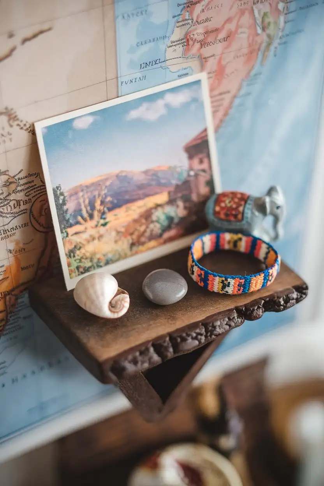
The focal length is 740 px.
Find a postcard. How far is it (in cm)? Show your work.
Pixel: (129, 176)
Edge pixels: (62, 270), (205, 76)
Size in the image = √((205 - 62)² + (270 - 76)²) = 241 px
True size ≈ 18.1 cm
Depth = focal length · true size / size in the image = 740 · 18.1 / 241 = 55.6 cm
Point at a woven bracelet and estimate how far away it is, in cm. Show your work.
Pixel: (236, 246)
Edge pixels: (188, 259), (279, 266)
Size in the image = √((279 - 188)² + (266 - 259)²) = 91 px
True size ≈ 6.9 cm
Depth = focal length · true size / size in the image = 740 · 6.9 / 91 = 56.1 cm
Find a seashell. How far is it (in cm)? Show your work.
Pixel: (101, 296)
Edge pixels: (76, 284), (127, 309)
Size in the image = √((127 - 76)² + (309 - 284)²) = 57 px
True size ≈ 4.0 cm
Depth = focal length · true size / size in the image = 740 · 4.0 / 57 = 51.9 cm
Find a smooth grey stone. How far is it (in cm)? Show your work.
Pixel: (164, 286)
Edge pixels: (142, 286), (187, 287)
Size in the image = √((187 - 142)² + (287 - 286)²) = 45 px
True size ≈ 3.3 cm
Depth = focal length · true size / size in the image = 740 · 3.3 / 45 = 54.3 cm
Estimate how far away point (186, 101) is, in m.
0.56
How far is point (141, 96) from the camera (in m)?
0.53
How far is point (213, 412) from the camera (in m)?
0.73
